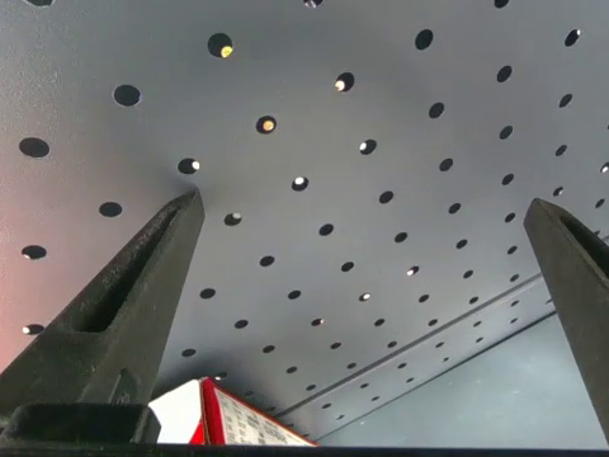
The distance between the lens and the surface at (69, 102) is 9.7 cm.
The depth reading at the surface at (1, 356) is 14.2 cm.
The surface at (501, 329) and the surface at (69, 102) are 24.8 cm apart.
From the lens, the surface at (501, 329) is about 24.7 cm away.
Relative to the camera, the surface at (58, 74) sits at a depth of 9.2 cm.
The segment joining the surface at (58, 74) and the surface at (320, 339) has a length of 14.7 cm.
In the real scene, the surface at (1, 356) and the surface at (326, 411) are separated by 16.6 cm, point to point.
